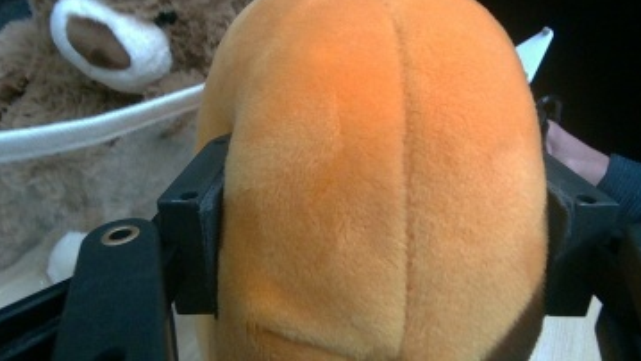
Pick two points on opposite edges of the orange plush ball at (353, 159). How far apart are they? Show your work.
Real span ≈ 5.8 cm
Edge pixels: (227, 159), (541, 159)
Apparent span = 541 - 227 = 314 px
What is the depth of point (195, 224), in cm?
6.9
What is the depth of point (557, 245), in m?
0.07
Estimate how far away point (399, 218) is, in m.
0.06
